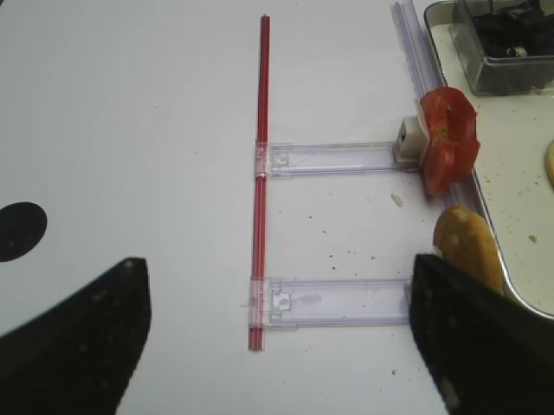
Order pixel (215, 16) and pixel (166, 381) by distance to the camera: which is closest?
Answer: pixel (166, 381)
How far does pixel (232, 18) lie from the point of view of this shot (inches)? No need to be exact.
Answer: 21 inches
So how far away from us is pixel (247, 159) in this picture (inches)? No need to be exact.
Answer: 16 inches
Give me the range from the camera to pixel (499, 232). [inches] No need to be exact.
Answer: 14 inches
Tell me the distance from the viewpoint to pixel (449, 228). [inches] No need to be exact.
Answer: 11 inches
